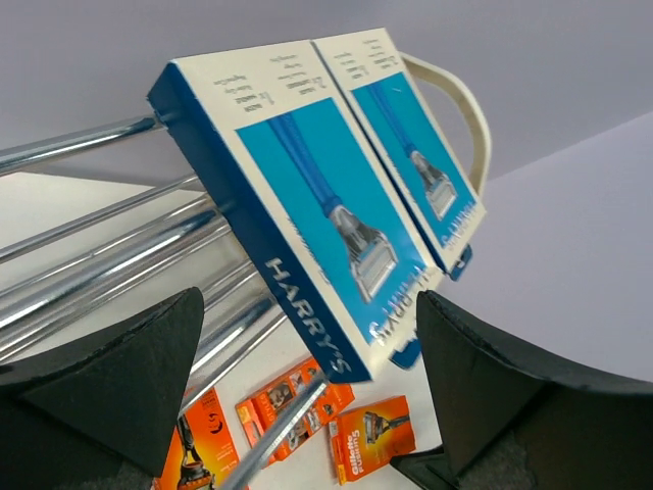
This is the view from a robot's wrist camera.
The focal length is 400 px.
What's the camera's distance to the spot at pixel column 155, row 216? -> 56.3 centimetres.
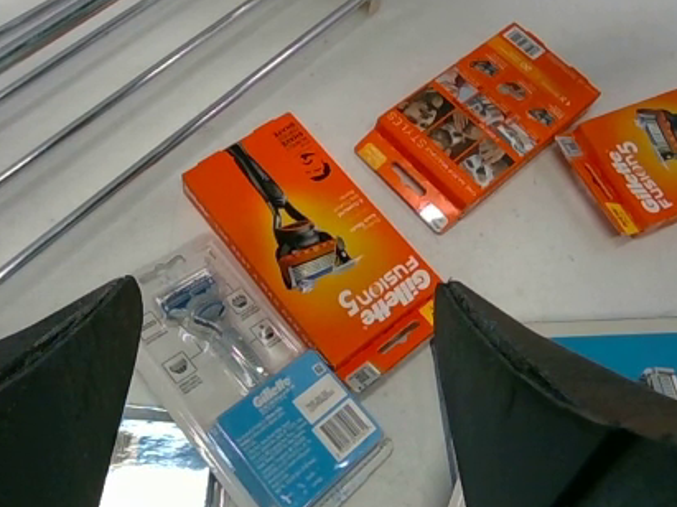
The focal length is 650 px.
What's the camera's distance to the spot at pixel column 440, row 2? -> 59.4 centimetres.
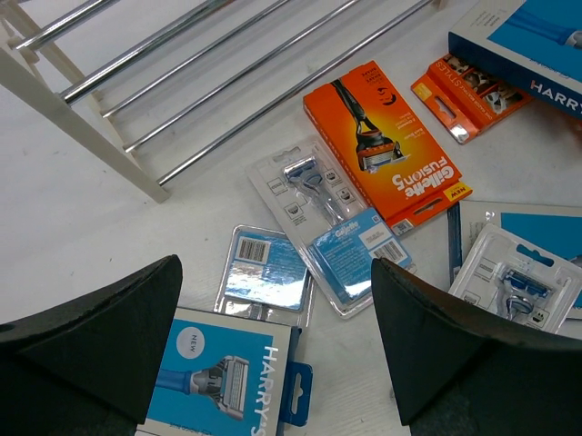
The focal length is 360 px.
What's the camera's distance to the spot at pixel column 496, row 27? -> 38.8 centimetres.
